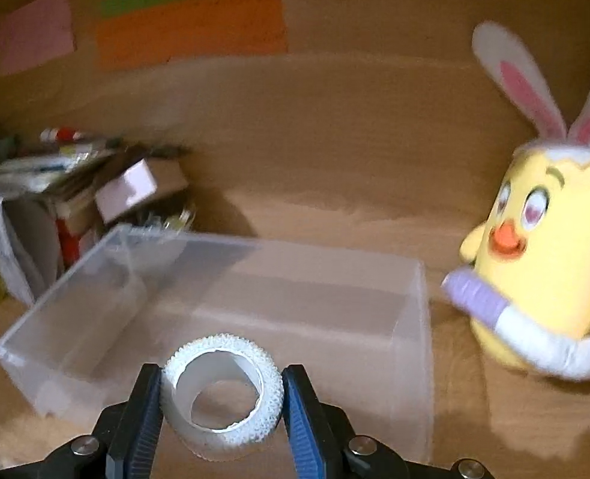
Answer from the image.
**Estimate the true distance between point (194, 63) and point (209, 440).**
34.0 cm

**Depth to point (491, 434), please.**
21.3 cm

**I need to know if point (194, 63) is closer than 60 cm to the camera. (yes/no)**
Yes

